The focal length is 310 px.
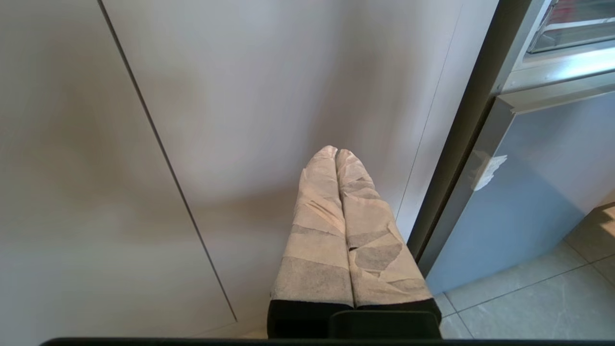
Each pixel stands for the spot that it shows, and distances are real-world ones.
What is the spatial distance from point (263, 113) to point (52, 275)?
1.510 feet

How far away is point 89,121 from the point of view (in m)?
0.385

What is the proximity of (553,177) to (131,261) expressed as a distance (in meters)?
0.936

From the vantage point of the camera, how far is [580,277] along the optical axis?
3.753ft

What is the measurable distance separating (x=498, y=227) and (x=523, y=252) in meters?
0.347

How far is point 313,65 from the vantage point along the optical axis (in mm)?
433

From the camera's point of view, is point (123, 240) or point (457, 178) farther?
point (457, 178)

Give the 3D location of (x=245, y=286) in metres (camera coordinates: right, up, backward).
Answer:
(-0.149, -0.281, -0.792)

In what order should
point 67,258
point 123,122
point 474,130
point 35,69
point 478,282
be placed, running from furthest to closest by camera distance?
point 478,282, point 474,130, point 67,258, point 123,122, point 35,69

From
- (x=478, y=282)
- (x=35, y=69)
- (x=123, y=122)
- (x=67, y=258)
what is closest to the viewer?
(x=35, y=69)

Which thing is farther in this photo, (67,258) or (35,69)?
(67,258)

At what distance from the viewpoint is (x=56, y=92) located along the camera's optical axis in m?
0.353

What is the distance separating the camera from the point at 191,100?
410 millimetres

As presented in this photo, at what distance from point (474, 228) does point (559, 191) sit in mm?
246

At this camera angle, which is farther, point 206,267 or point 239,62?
point 206,267

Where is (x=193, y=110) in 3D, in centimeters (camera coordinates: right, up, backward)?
(-14.8, 8.6, -42.0)

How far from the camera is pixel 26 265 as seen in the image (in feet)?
1.658

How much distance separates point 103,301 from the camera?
63.8cm

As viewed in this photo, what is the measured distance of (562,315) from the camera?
1.052 m

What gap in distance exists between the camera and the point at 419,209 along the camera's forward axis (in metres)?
0.812

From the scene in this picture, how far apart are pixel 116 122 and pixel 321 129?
29.0cm

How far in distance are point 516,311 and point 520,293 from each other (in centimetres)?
7.4

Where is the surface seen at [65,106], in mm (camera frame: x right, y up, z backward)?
(-277, 79, -364)
